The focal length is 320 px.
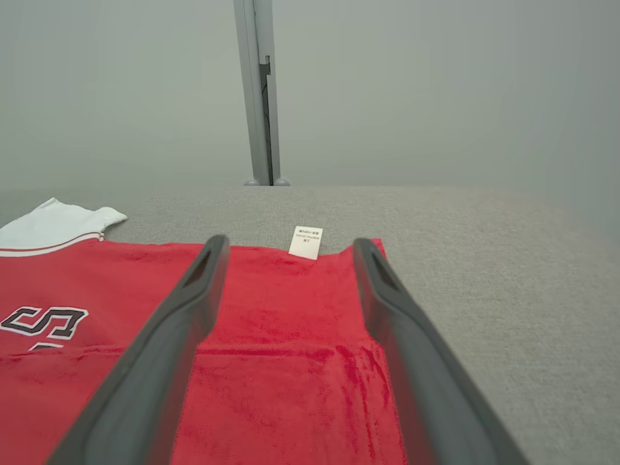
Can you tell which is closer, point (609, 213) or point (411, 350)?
point (411, 350)

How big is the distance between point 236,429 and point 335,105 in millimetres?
593

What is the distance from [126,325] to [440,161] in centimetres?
65.1

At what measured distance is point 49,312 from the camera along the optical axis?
0.717 feet

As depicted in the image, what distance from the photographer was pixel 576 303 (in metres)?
0.244

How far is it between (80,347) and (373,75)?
607 millimetres

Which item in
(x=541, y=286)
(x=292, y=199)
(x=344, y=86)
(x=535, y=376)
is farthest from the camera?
(x=344, y=86)

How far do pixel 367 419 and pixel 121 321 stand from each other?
0.563 ft

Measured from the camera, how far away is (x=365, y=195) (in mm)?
405

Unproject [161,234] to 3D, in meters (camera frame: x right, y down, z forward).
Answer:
(-0.152, 0.001, 0.314)

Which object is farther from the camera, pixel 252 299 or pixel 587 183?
pixel 587 183

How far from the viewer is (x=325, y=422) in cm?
16.2

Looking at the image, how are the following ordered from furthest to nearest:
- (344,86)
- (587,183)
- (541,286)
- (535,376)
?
(587,183) > (344,86) > (541,286) > (535,376)

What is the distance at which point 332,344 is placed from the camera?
20.1cm

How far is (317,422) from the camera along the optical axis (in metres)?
0.162

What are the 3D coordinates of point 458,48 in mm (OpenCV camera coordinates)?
(263, -328, 559)

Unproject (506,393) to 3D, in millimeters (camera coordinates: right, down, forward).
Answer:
(114, 94, 186)

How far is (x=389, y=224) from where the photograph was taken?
33.5cm

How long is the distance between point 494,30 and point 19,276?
0.743 m

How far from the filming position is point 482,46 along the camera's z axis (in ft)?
1.821

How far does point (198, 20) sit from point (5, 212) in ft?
1.455

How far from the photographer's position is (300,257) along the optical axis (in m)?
0.270

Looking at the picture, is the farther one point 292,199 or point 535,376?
point 292,199
